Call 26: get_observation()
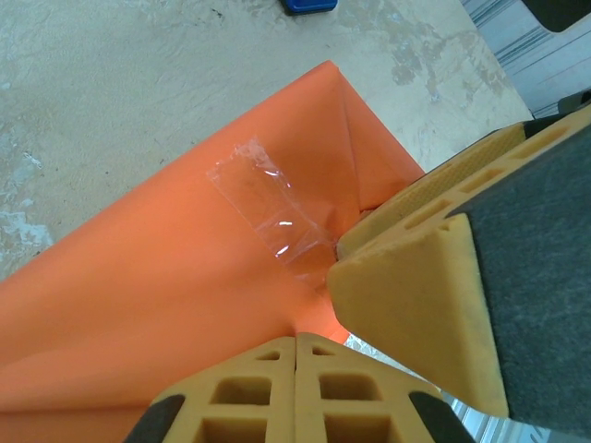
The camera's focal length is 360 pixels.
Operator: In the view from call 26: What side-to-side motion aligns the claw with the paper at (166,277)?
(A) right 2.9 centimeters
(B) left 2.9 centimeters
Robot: B
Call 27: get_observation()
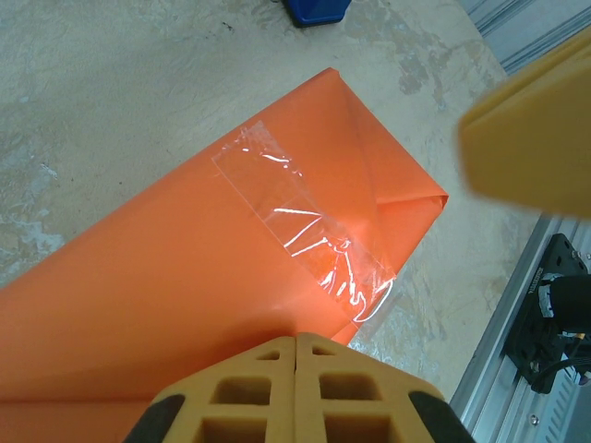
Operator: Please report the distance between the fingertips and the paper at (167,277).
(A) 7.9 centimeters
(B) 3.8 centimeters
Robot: B
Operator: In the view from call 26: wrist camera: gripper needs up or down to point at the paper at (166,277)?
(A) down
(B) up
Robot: B
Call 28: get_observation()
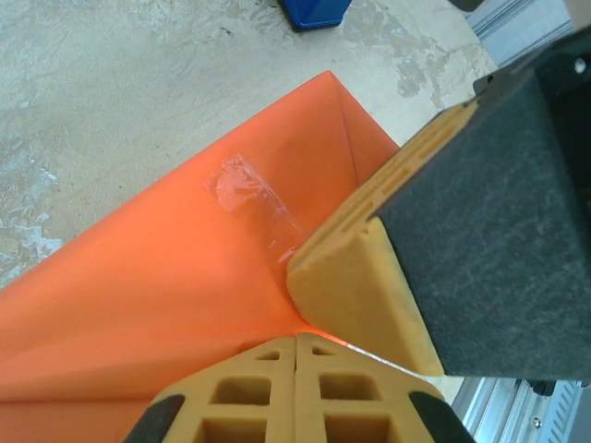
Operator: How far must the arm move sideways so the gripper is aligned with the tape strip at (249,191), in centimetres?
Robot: Left 1.2 centimeters.
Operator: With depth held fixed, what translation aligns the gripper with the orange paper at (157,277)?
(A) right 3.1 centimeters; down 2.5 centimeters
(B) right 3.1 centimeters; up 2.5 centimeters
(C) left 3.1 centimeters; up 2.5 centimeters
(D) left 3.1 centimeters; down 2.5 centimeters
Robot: C
